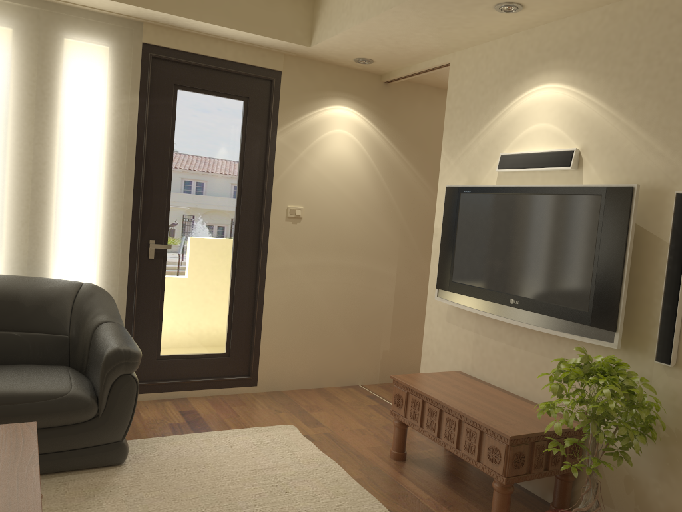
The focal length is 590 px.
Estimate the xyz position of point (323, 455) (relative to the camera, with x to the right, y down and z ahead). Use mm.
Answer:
(-105, 1185, 3521)

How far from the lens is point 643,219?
2753 millimetres

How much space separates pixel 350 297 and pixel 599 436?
2723mm

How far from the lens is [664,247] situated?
266cm

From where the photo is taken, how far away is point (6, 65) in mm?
3586

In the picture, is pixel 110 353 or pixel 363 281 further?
pixel 363 281

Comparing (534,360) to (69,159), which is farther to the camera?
(69,159)

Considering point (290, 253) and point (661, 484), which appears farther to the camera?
point (290, 253)

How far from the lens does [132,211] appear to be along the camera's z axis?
4.04 metres

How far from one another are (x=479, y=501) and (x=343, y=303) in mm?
2121

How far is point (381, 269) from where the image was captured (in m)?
5.05

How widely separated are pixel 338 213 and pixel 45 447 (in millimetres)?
2686

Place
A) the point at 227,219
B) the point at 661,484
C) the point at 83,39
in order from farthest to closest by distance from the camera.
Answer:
the point at 227,219
the point at 83,39
the point at 661,484

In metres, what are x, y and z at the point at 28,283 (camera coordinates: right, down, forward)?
(-1.84, 0.16, 3.49)

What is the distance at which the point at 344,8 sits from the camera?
12.4 ft

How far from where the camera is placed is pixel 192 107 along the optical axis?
421cm

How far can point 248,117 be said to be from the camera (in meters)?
4.38

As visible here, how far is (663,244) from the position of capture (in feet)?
8.74

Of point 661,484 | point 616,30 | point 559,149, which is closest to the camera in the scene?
point 661,484

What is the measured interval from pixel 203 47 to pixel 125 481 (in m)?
2.84

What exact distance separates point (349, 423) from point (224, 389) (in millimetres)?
1025

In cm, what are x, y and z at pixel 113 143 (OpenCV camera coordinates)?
(-151, -74, 392)

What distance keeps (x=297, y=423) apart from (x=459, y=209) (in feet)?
5.89
